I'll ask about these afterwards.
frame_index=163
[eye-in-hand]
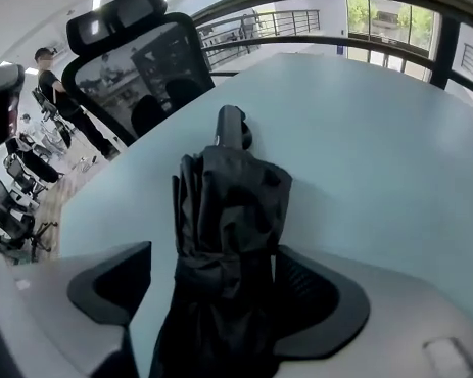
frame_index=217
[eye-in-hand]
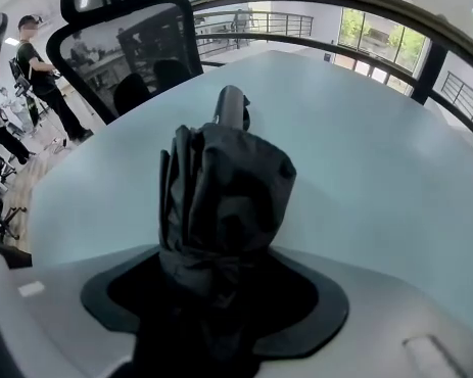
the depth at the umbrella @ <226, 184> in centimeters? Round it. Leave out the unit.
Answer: 9
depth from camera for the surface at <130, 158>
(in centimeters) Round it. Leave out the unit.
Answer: 17
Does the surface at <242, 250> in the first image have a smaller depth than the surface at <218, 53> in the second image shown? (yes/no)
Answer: Yes
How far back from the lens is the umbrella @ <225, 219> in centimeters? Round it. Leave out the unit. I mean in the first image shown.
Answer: 10
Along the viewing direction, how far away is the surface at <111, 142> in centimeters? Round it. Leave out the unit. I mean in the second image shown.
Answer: 19
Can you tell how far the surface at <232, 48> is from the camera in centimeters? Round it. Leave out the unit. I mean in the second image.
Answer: 274
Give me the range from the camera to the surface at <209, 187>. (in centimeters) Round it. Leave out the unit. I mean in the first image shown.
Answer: 10
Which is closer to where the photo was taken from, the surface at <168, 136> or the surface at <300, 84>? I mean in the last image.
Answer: surface at <168, 136>
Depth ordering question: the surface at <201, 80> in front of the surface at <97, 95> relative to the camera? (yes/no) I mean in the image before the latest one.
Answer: No
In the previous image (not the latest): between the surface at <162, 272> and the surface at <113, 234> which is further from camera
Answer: surface at <113, 234>
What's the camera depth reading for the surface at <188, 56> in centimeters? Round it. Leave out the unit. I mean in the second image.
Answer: 43
